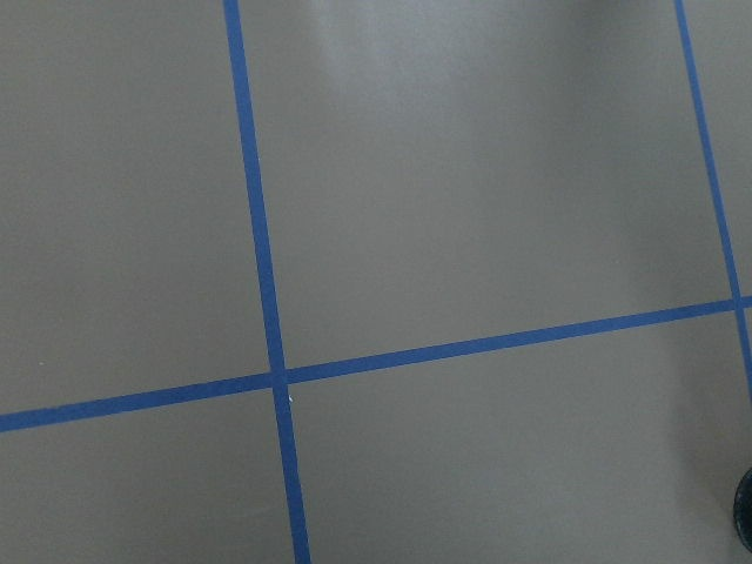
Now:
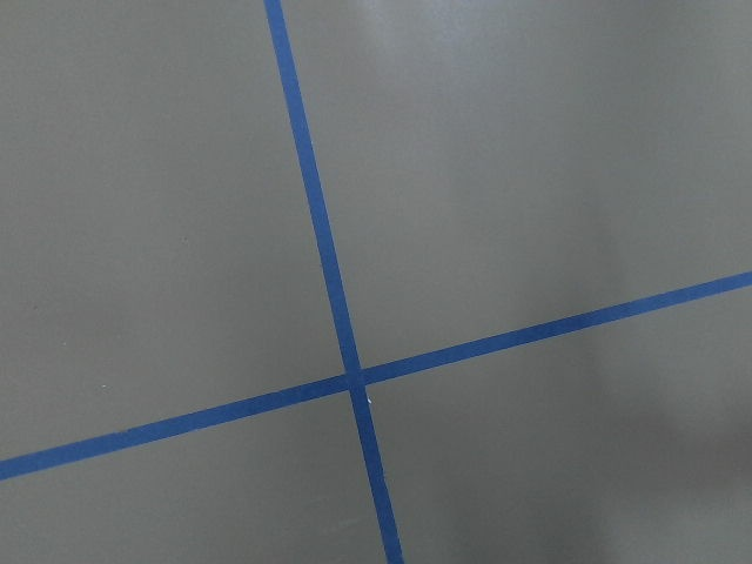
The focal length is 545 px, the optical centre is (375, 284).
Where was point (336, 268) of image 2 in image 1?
[271, 275]
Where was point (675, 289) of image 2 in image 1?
[582, 321]
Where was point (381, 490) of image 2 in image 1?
[293, 482]
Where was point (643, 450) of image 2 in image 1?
[541, 465]
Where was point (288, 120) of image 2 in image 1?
[239, 137]
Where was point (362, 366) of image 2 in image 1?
[286, 366]
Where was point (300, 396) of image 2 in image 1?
[225, 389]
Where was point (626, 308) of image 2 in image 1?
[536, 334]
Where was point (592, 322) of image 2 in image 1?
[504, 344]
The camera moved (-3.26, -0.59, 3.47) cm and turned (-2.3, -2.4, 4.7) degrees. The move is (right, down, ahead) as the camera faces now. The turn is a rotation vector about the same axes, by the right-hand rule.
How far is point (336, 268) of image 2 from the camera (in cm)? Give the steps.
Same point in image 1: (271, 275)
Lens distortion: small
Without the rotation = (271, 275) rotated by (2.3, 2.4, -4.7) degrees = (293, 261)
Disparity in x = 293 − 336 = -43 px
Pixels from centre = 293 − 375 = -82 px
Depth = (focal length × move right − pixels from centre × move ahead) / disparity = (545 × (-3.26) − (-82) × 3.47) / (-43) = (-1776.7 − (-284.54)) / (-43) = -1492.16 / (-43) = 34.7 cm
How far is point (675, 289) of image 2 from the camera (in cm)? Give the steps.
Same point in image 1: (582, 321)
Lens distortion: small
Without the rotation = (582, 321) rotated by (2.3, 2.4, -4.7) degrees = (610, 281)
Disparity in x = 610 − 675 = -65 px
Pixels from centre = 610 − 375 = 235 px
Depth = (focal length × move right − pixels from centre × move ahead) / disparity = (545 × (-3.26) − 235 × 3.47) / (-65) = (-1776.7 − 815.45) / (-65) = -2592.15 / (-65) = 39.9 cm
